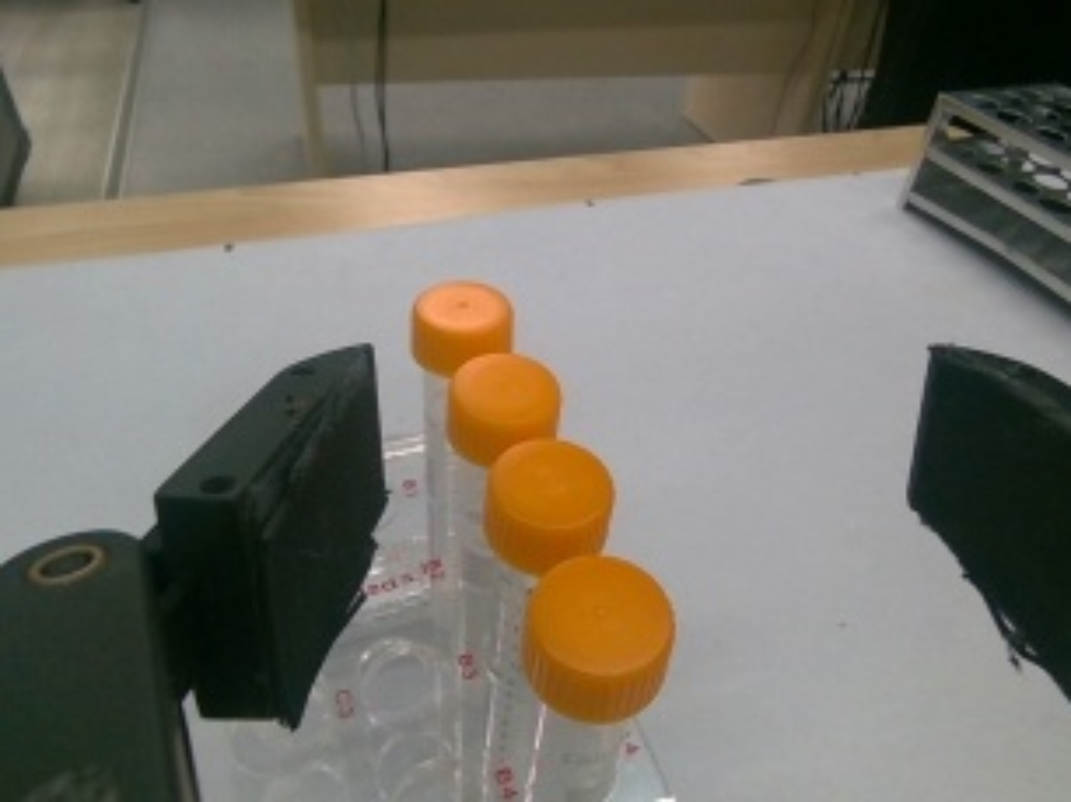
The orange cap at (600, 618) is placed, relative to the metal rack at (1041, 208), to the left in this shot.
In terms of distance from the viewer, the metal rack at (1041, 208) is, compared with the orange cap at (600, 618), farther.
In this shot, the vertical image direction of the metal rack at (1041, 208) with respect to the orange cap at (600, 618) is up.
